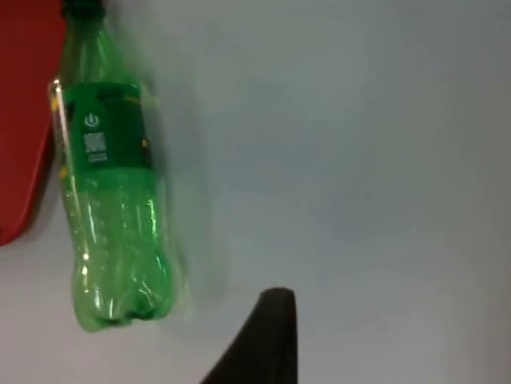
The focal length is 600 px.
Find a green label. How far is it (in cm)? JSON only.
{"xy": [104, 112], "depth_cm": 40.2}
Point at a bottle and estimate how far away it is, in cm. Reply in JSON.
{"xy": [122, 277], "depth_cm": 38.6}
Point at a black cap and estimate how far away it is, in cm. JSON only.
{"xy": [82, 0], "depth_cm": 44.2}
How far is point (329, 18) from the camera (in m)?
0.449
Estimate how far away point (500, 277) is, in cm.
39.2
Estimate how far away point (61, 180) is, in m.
0.404
